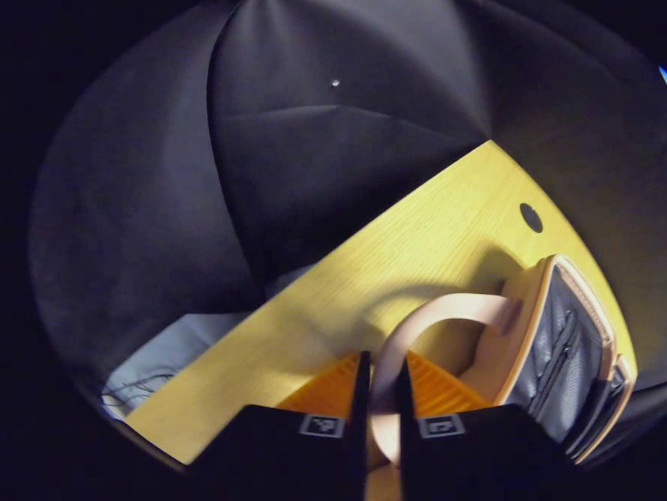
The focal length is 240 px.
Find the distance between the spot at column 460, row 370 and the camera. The camera is 15.9 centimeters from the spot at column 460, row 370.
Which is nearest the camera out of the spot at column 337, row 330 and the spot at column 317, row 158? It looks like the spot at column 337, row 330 is nearer.
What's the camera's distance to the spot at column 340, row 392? 9.3 centimeters or so.
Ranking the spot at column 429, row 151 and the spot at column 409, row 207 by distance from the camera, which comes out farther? The spot at column 429, row 151 is farther.
